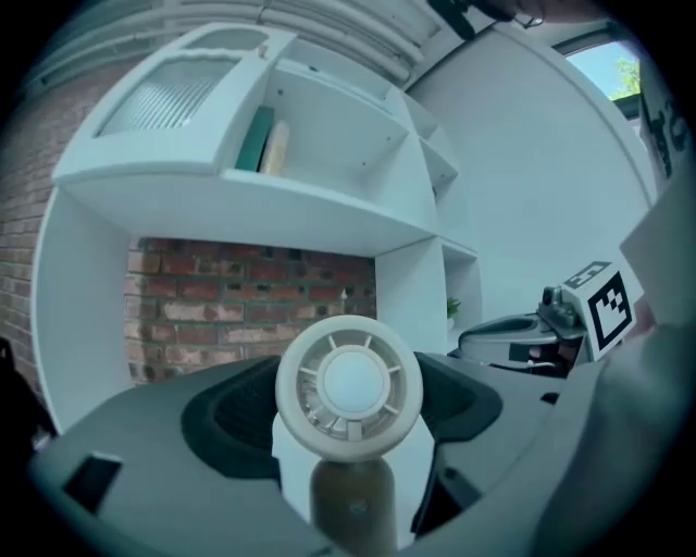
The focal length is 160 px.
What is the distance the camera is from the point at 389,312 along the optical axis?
489 millimetres

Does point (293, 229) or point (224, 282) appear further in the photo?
point (224, 282)

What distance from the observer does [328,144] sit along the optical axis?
0.443 meters

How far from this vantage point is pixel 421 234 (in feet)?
1.179

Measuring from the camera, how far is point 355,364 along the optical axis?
2.57 inches

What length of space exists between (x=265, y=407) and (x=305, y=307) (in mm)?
475

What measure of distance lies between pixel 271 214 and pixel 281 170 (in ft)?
0.428

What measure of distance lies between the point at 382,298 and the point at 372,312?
152 millimetres

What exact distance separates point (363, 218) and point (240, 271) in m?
0.384

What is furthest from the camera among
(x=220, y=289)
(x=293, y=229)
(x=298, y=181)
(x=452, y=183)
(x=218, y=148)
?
(x=452, y=183)

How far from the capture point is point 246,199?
204 mm

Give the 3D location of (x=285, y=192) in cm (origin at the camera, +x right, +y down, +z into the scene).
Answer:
(-8.3, -11.5, 20.0)

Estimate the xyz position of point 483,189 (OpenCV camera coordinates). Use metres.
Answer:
(0.542, -0.347, 0.499)

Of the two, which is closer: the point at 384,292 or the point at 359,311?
the point at 384,292

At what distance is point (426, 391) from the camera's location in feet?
0.211

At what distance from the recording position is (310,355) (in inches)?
2.67

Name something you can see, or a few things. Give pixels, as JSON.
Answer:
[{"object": "fan", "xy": [348, 388]}]

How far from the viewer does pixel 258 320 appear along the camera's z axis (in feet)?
1.456
